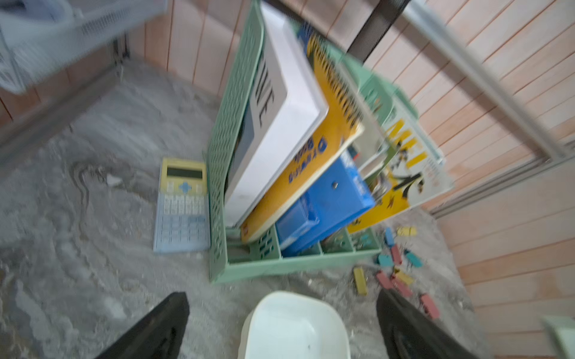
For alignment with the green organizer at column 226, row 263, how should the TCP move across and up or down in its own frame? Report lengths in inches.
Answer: It's 2.8 inches left and 4.5 inches down.
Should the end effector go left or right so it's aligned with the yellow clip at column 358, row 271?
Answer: Going by the photo, right.
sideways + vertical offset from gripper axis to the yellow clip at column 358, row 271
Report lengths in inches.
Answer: You'd move 6.9 inches right and 11.5 inches down.
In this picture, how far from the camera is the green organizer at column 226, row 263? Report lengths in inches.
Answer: It's 10.2 inches away.
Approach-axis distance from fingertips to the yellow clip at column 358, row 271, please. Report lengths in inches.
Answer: About 10.6 inches along the axis.
